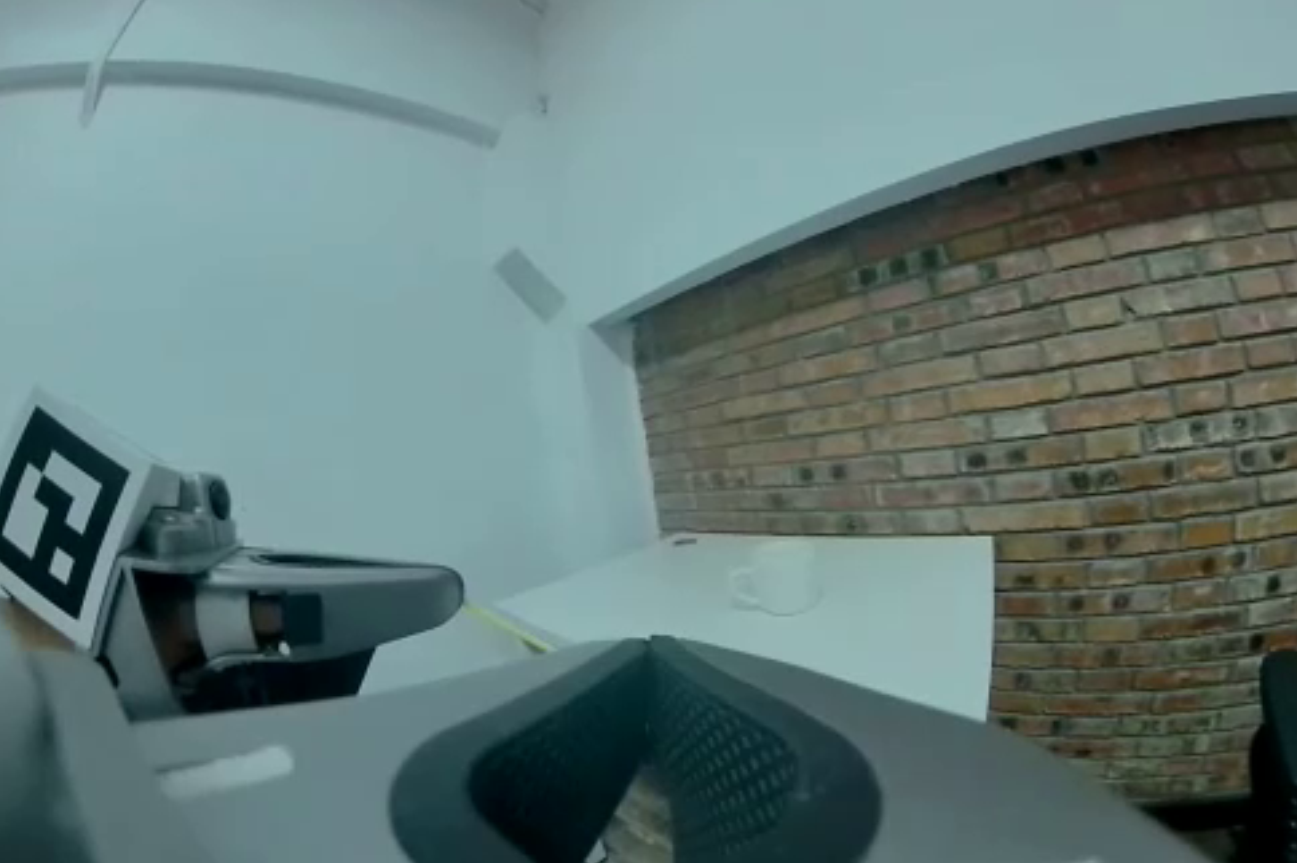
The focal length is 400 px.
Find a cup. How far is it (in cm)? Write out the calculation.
Location: (781, 580)
Edge pixels: (729, 583), (814, 575)
Size in pixels = sqrt((814 - 729)^2 + (583 - 575)^2) = 85 px
True size: about 12.8 cm
Distance from the camera = focal length * true size / size in pixels = 400 * 12.8 / 85 = 60.2 cm
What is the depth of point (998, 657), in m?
0.640
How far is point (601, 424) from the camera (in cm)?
118.5
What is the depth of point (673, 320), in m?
1.156
